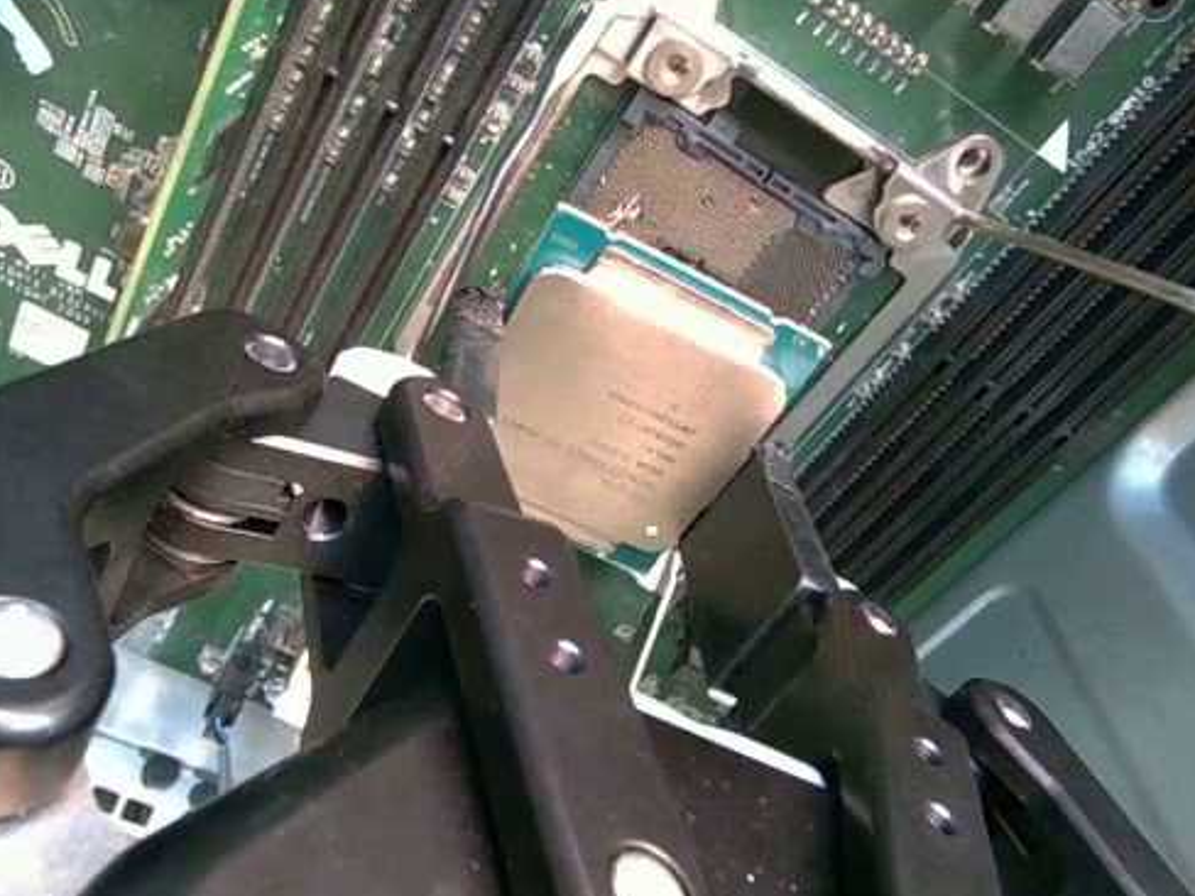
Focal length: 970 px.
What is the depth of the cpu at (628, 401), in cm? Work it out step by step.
Physical size ~ 4.2 cm
Endpoints: (505, 335), (743, 462)
Size in the image = sqrt((743 - 505)**2 + (462 - 335)**2) = 270 px
Depth = focal length * physical size / size in the image = 970 * 4.2 / 270 = 15.1 cm
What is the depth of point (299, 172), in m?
0.158
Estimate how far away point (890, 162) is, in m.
0.152
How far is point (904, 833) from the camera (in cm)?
8.0
